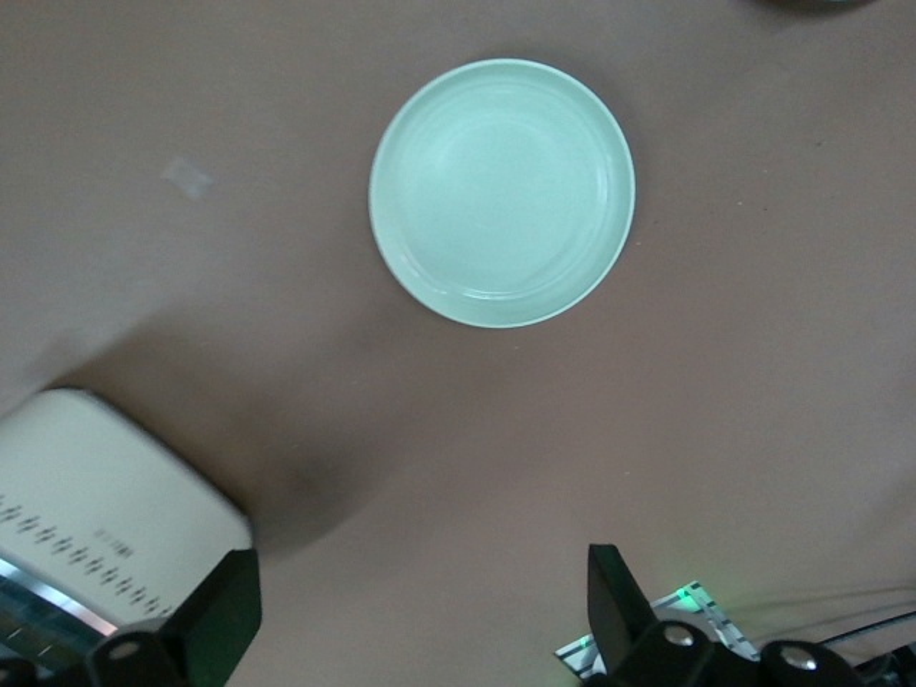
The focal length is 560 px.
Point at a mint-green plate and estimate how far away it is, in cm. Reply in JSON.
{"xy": [500, 193], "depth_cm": 43.1}
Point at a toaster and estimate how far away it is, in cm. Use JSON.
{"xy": [103, 515], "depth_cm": 43.2}
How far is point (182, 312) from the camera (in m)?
0.477
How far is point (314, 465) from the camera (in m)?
0.548
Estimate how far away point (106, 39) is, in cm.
38.8
